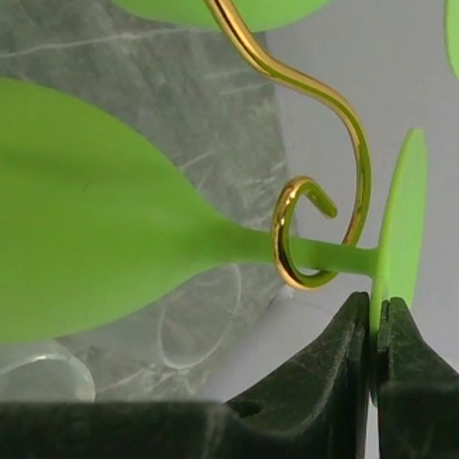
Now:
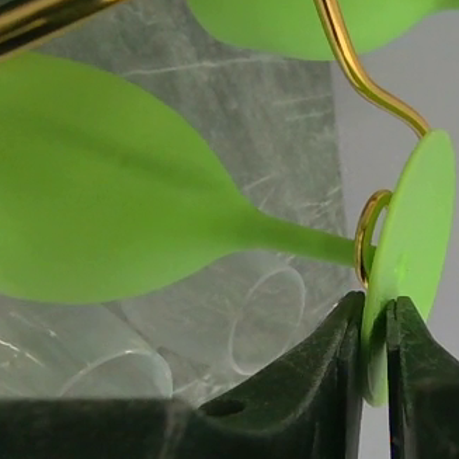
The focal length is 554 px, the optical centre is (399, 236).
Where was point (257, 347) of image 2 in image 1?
[193, 340]
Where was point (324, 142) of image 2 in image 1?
[265, 116]
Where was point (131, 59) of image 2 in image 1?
[37, 32]
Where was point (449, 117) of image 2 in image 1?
[392, 86]
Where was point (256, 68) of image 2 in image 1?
[183, 39]
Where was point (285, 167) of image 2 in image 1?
[223, 144]
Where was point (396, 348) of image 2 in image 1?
on the gripper
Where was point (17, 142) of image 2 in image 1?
out of view
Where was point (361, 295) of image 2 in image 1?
on the gripper
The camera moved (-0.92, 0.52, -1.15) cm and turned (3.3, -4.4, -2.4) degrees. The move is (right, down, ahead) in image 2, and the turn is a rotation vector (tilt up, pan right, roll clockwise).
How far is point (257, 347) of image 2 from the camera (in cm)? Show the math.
Same point in image 1: (193, 340)
Lens distortion: small
Without the rotation = (193, 340) rotated by (-3.3, 4.4, 2.4) degrees = (233, 363)
Parallax in x = 233 - 257 = -24 px
Pixels from centre = 233 - 399 = -166 px
Depth = (focal length * move right - pixels from centre * move ahead) / parallax = (554 * (-0.92) - (-166) * (-1.15)) / (-24) = (-509.68 - 190.9) / (-24) = -700.58 / (-24) = 29.2 cm
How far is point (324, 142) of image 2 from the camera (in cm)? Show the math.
Same point in image 1: (265, 116)
Lens distortion: small
Without the rotation = (265, 116) rotated by (-3.3, 4.4, 2.4) degrees = (315, 146)
Parallax in x = 315 - 324 = -9 px, too small to triangulate
Depth: about 59.0 cm
